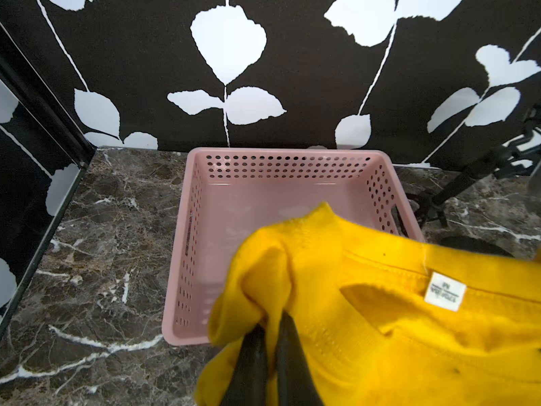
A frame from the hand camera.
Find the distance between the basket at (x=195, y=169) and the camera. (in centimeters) Estimated at 35.6 centimeters.
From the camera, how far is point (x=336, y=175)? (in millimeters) That's 441 millimeters.
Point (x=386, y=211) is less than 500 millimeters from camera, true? yep
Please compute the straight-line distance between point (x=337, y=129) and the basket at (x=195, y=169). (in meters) The distance is about 0.270 meters.
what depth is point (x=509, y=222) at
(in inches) Estimated at 17.8 inches.
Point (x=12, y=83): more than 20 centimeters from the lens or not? yep
